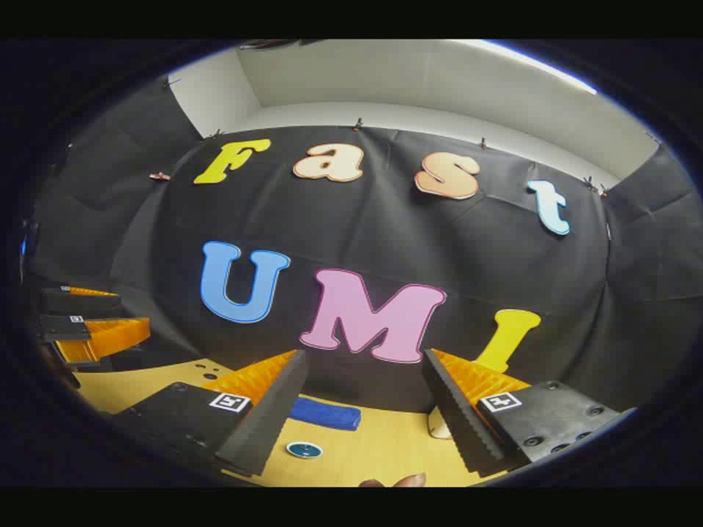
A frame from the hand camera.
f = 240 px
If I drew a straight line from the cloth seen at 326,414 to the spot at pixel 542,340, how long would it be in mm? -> Approximately 806 mm.
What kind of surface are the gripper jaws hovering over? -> They're over a light, wood-colored tabletop.
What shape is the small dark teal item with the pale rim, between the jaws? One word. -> Oval
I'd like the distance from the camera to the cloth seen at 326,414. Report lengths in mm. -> The depth is 646 mm.
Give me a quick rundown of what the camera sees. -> A fisheye view shows two black gripper jaws with orange inner parts and square markers over a light wooden table. A blue item and a small dark round item with a pale rim are on the table, and fingertips show at the bottom edge. Behind it, a black cloth backdrop carries colorful letters reading "Fast UMI".
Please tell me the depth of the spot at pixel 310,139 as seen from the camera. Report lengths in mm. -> The spot at pixel 310,139 sits about 965 mm away.
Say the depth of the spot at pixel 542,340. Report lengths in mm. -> It's roughly 560 mm from the lens.
